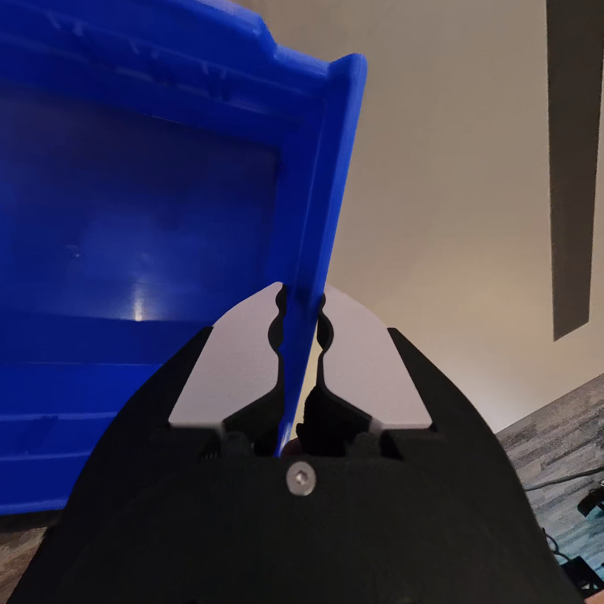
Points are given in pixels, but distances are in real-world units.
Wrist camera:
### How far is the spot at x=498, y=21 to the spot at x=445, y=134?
about 0.070 m

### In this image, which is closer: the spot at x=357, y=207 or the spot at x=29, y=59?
the spot at x=29, y=59

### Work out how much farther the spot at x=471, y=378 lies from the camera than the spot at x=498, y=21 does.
about 0.137 m

